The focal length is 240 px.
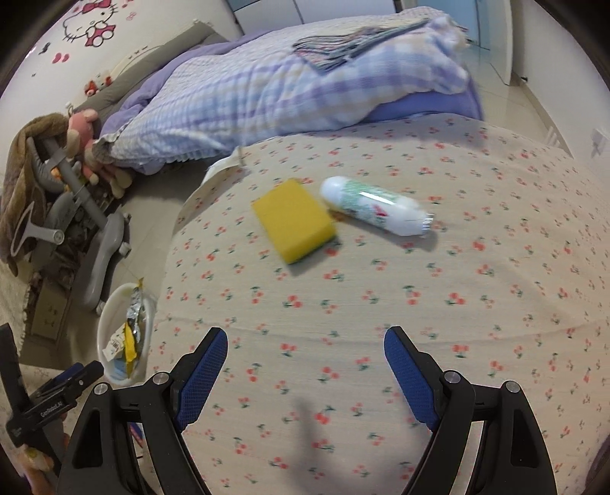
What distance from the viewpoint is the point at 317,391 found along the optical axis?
0.18 m

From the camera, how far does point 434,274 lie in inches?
7.62

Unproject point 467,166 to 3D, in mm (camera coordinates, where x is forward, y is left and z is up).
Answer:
(230, -207, 130)

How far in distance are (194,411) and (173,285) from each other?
0.891 ft

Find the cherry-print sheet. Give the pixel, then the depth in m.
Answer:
(343, 304), 0.208 m

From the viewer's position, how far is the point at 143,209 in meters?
1.06

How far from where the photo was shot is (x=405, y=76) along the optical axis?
0.20 metres

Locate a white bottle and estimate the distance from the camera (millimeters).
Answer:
(376, 207), 205 millimeters

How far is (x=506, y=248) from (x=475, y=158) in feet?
0.45

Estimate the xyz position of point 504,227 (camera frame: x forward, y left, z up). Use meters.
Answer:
(0.189, -0.218, 0.045)

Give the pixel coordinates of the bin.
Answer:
(104, 331)

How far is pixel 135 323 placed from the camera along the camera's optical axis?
0.948 ft

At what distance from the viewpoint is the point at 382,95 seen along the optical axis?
0.781 ft

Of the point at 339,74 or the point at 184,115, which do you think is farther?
the point at 184,115

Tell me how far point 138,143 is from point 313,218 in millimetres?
981

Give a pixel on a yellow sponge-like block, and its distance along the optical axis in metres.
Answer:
(293,221), 0.224 metres

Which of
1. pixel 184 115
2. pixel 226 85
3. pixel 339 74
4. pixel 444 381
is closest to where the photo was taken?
pixel 444 381

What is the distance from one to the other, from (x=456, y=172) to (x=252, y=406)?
34.6cm

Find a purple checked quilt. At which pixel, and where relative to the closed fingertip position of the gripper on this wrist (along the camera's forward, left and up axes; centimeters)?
(266, 88), offset (21.4, 7.8, 37.7)

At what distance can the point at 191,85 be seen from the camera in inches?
20.24

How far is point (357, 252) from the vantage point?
22.6cm

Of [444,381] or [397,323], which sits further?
[397,323]
